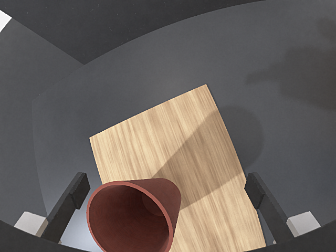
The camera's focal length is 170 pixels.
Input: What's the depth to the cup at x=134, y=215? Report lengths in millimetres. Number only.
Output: 197
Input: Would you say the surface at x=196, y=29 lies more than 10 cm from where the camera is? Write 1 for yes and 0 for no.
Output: 1
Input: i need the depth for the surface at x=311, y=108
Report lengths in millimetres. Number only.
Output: 193
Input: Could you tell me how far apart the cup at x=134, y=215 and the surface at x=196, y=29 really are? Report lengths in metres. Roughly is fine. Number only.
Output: 0.29
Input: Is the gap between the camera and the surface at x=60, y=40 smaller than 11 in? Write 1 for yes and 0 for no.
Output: 0
